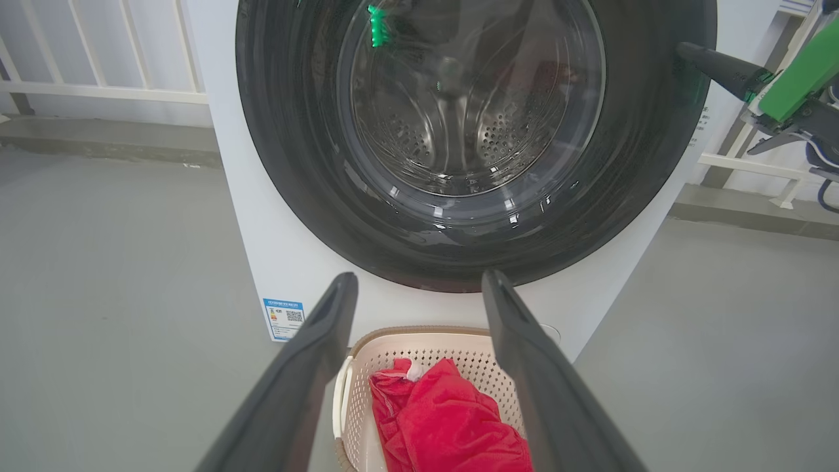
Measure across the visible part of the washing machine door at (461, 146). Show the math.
Physical size ≈ 45.3 cm
Endpoints: (255, 146), (684, 146)
Size in the image = 684 - 255 = 429 px
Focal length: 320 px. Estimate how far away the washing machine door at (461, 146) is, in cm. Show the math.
Distance from the camera = focal length · physical size / size in the image = 320 · 45.3 / 429 = 33.8 cm
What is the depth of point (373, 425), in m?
0.469
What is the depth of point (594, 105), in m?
0.341
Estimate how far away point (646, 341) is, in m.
0.687
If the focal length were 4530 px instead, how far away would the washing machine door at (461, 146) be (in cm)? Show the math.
Distance from the camera = focal length · physical size / size in the image = 4530 · 45.3 / 429 = 478.3 cm
